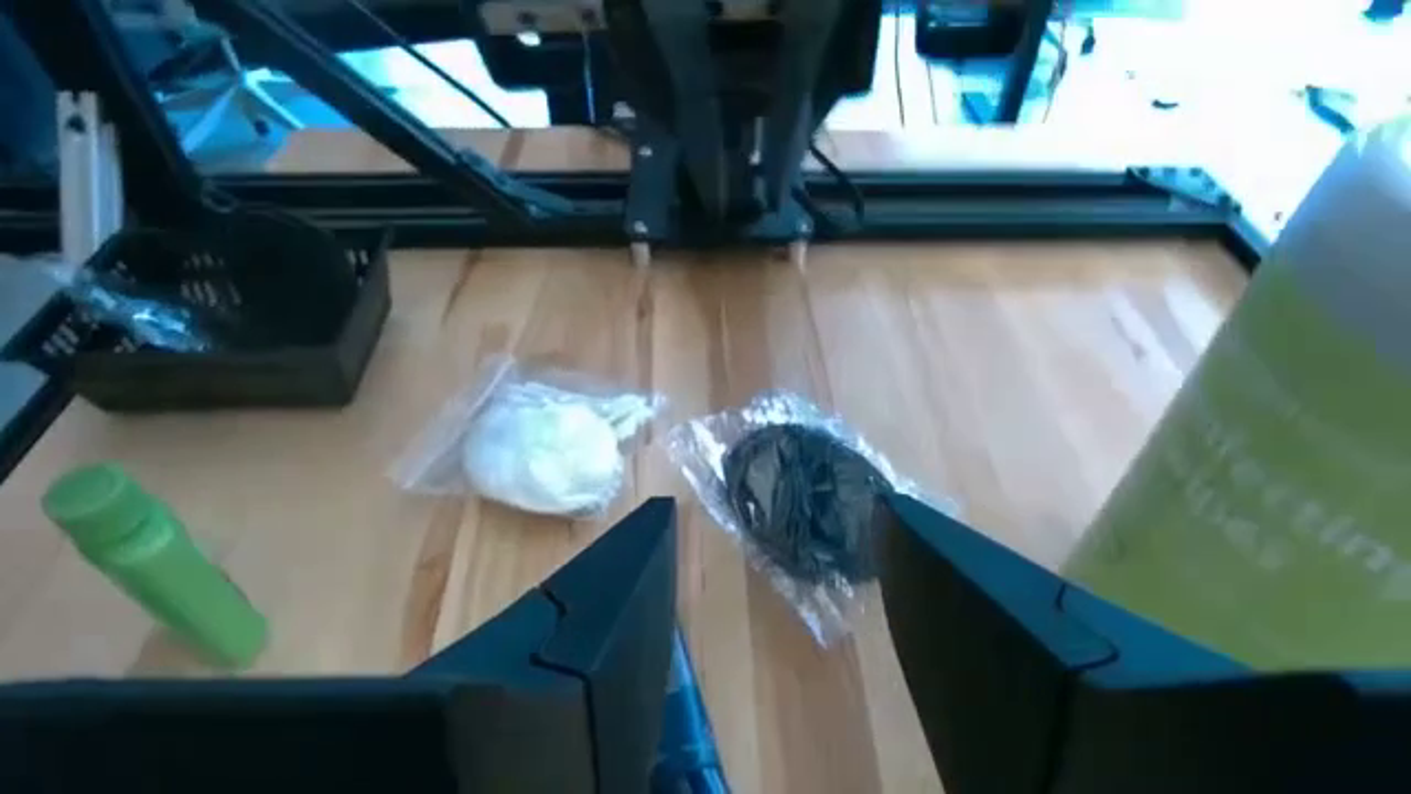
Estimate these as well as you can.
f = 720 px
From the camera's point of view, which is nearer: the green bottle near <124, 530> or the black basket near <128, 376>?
The green bottle.
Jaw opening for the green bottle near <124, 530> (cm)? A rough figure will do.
3 cm.
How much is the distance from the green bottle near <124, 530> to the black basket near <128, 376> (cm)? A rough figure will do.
16 cm.
